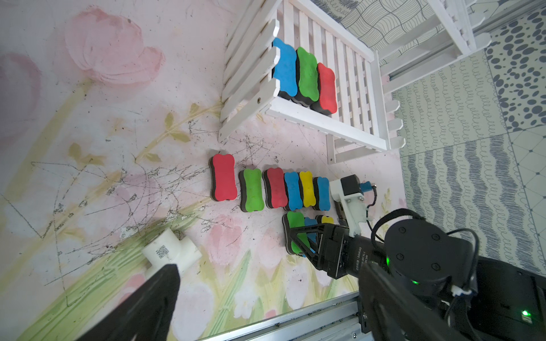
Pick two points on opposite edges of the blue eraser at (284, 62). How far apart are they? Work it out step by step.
Actual size ~ 6.7 cm
Opposite edges: (284, 42), (285, 92)
Size in pixels = sqrt((285 - 284)**2 + (92 - 42)**2) = 50 px
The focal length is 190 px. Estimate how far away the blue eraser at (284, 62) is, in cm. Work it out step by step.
Distance from the camera = focal length * actual size / size in pixels = 190 * 6.7 / 50 = 25.5 cm
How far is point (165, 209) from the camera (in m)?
0.273
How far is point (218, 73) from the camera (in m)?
0.359
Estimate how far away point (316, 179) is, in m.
0.431
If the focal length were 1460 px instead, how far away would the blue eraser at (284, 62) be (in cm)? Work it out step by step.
Distance from the camera = focal length * actual size / size in pixels = 1460 * 6.7 / 50 = 195.6 cm
